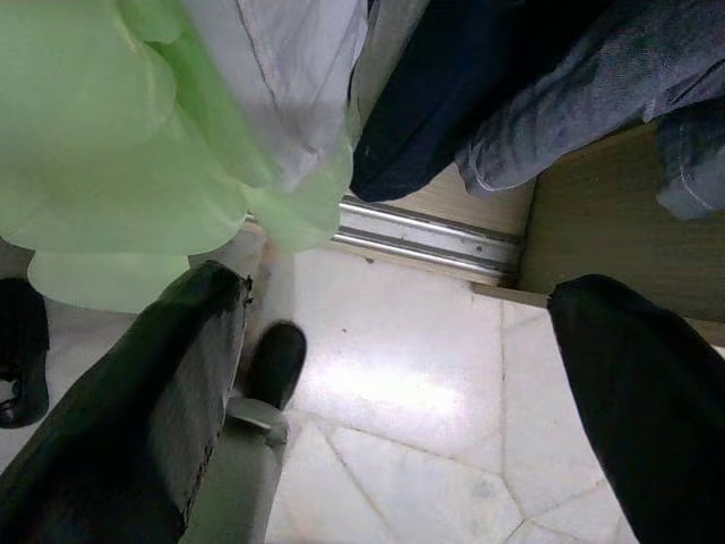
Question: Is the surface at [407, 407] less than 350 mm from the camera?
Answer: No.

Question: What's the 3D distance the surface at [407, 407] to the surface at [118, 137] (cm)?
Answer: About 62.1 cm.

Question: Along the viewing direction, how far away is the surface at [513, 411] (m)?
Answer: About 0.720 m.

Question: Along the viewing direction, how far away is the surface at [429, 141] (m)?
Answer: About 0.267 m.

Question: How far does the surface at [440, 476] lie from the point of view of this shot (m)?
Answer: About 0.712 m.

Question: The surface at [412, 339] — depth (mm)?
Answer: About 699 mm.

